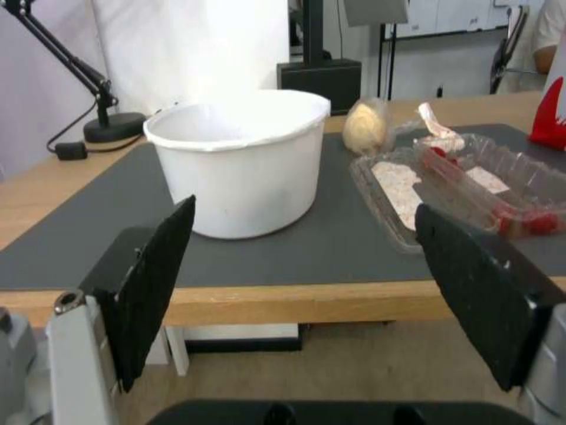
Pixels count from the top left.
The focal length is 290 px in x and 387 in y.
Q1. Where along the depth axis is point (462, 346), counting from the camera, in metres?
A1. 1.191 metres

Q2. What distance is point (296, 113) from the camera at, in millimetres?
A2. 424 millimetres

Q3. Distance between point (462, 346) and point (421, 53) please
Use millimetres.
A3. 2419 millimetres

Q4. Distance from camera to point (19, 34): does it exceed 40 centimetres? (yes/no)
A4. Yes

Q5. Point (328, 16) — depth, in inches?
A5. 110.3 inches

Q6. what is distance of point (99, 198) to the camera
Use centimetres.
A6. 40.5 centimetres

